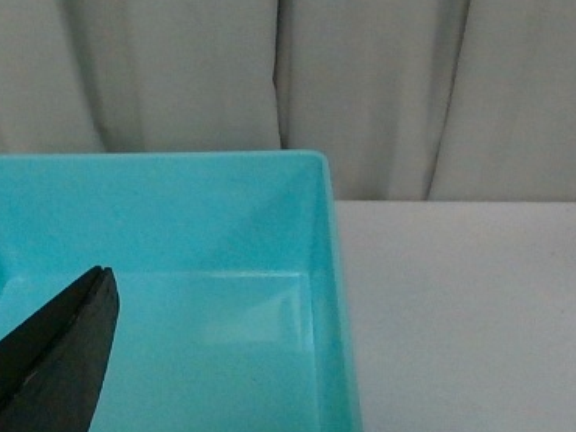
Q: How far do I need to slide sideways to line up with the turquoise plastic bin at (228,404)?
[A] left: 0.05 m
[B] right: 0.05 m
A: [A]
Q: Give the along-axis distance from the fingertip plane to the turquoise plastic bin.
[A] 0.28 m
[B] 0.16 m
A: [B]
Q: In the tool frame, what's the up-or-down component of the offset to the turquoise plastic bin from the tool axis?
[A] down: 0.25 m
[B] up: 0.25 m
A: [A]
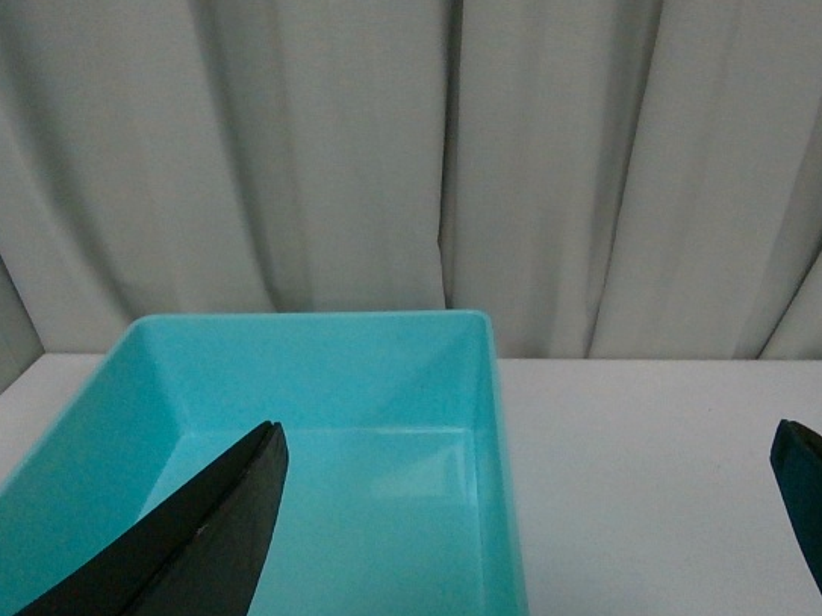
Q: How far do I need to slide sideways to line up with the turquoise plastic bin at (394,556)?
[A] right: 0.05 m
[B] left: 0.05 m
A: [B]
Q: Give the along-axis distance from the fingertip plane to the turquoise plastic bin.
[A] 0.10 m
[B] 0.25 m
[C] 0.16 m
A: [C]
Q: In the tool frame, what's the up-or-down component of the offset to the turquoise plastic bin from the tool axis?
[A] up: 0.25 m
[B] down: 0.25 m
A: [B]
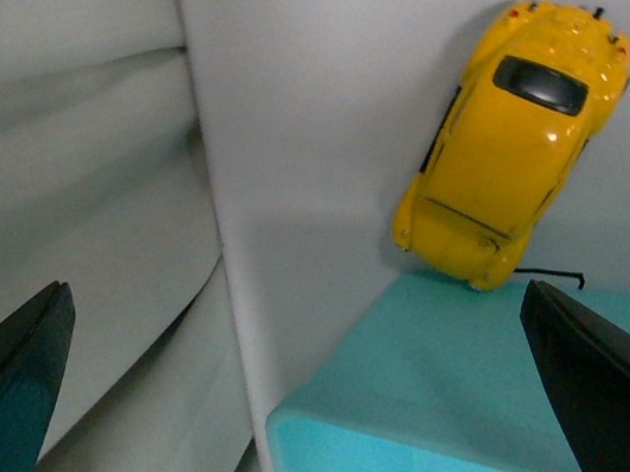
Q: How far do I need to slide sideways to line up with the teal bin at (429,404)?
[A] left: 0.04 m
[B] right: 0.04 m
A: [B]
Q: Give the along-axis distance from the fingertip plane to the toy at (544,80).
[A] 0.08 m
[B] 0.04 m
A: [A]
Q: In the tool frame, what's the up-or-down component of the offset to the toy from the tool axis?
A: up: 0.01 m
